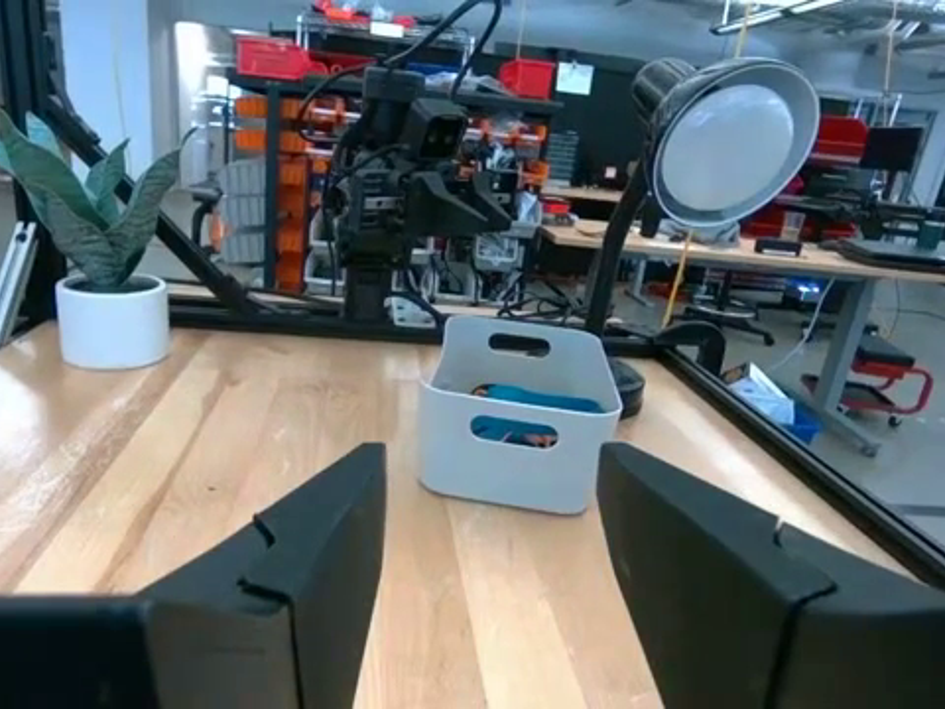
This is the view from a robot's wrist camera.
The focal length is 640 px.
Work out how far left or right the bin seen at (514, 426) is from the claw. Give it in cm. A rough figure will do. Digits only. Use signs: + is left.
Answer:
-5
